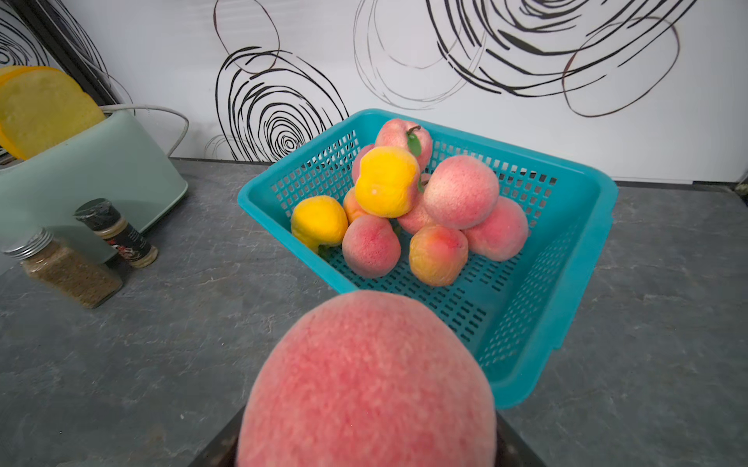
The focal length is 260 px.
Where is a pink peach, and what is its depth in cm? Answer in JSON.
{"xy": [461, 195], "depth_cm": 24.8}
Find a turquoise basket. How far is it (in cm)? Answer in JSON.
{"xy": [567, 193], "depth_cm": 28.9}
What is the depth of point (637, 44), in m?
0.341
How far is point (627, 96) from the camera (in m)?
0.378
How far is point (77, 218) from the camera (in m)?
0.347
